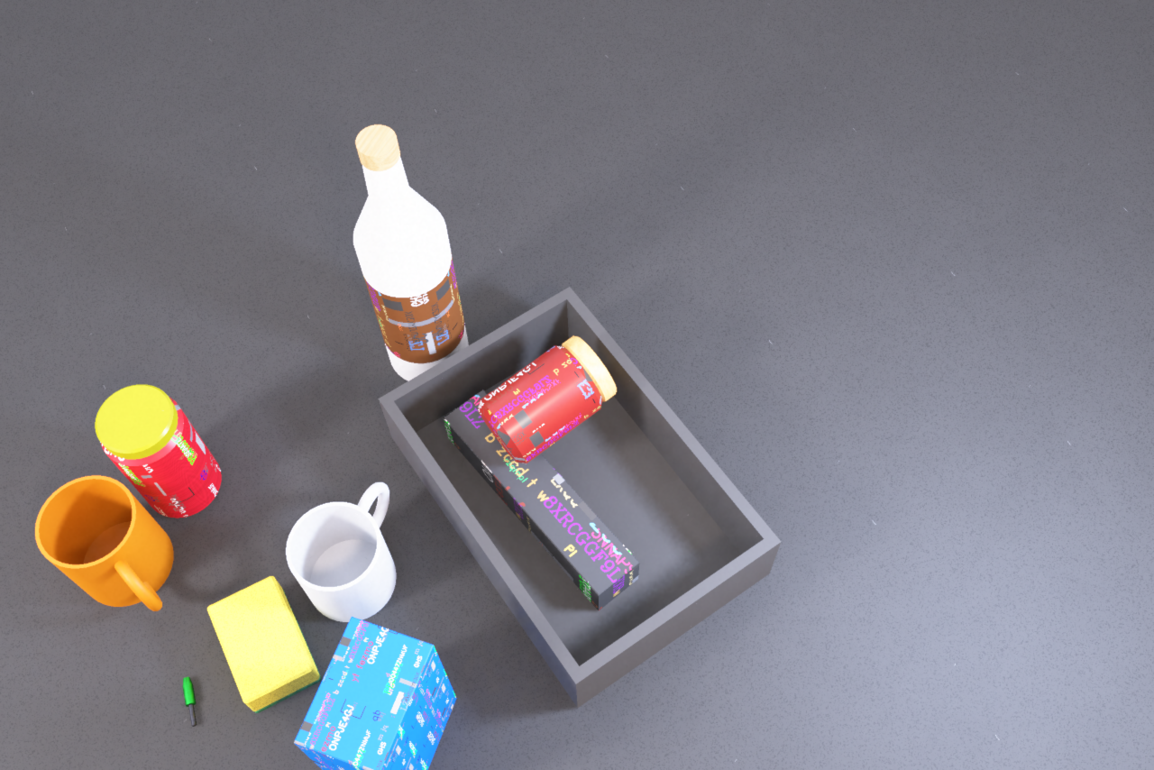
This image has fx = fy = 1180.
Under 200 cm from the camera, the plug located at (189, 698)?
[A] Yes
[B] No
[A] Yes
I need to know if the spot at pixel (1005, 514) is closer than 61 cm to the camera.
[A] Yes
[B] No
[B] No
Compute the depth of the bottle located at (406, 261) in camera coordinates.
[A] 93.7 cm
[B] 48.0 cm
[A] 93.7 cm
What's the distance to the mug located at (343, 556) from the camera position?
[A] 209.1 cm
[B] 102.0 cm
[C] 428.8 cm
[D] 49.7 cm
[B] 102.0 cm
Give the depth of the jar located at (158, 450) relative to the camera.
[A] 181.5 cm
[B] 94.1 cm
[B] 94.1 cm
dist the plug located at (189, 698) to the jar located at (158, 450)?
[A] 34.8 cm
[B] 20.5 cm
[B] 20.5 cm
